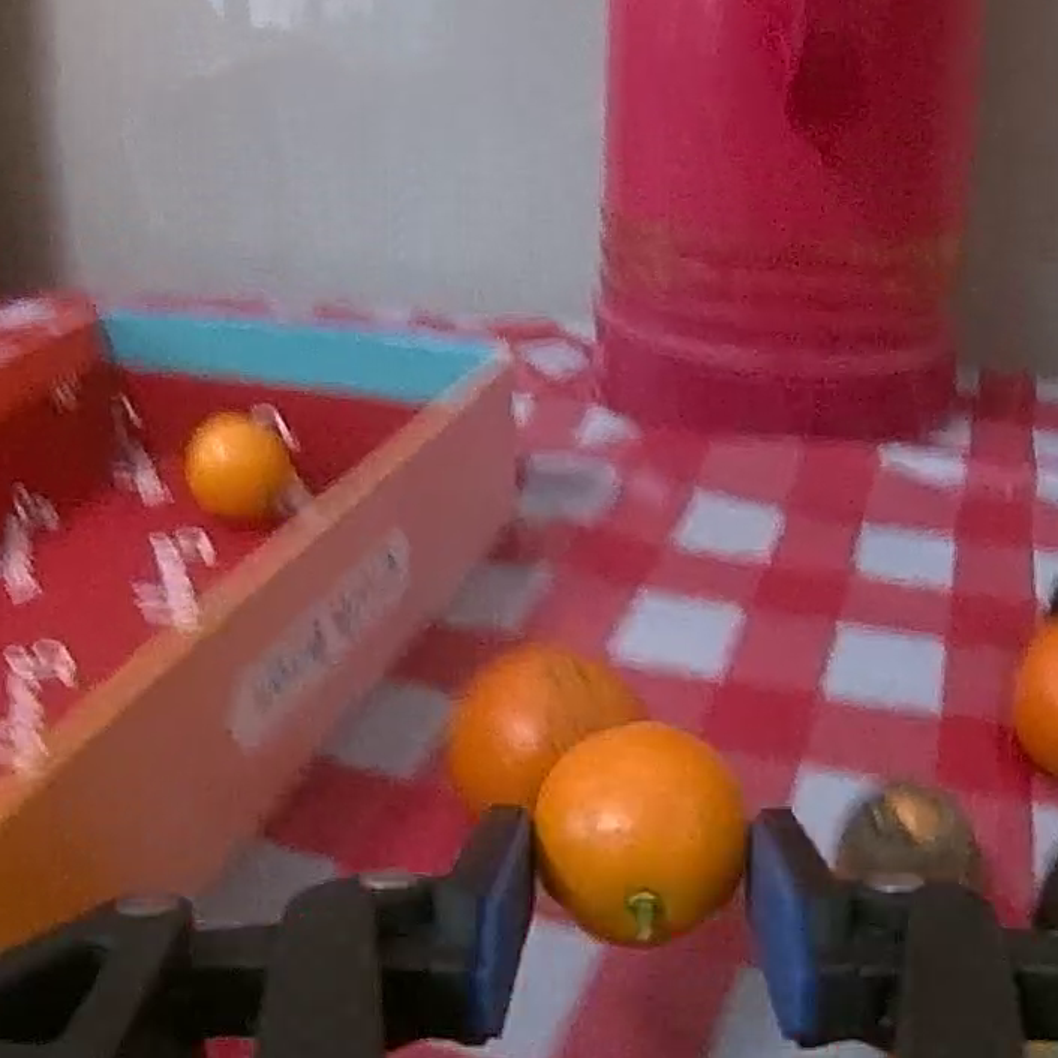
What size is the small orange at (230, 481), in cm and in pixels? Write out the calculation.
Real size ≈ 3.3 cm
Edge pixels: (214, 515), (261, 421)
Apparent size = √((261 - 214)² + (515 - 421)²) = 105 px
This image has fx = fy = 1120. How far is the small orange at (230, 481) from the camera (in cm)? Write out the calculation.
Distance = focal length · real size / apparent size = 1120 · 3.3 / 105 = 35.2 cm
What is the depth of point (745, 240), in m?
0.37
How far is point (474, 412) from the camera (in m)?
0.30
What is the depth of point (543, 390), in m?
0.45
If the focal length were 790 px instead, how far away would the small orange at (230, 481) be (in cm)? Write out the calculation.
Distance = focal length · real size / apparent size = 790 · 3.3 / 105 = 24.8 cm
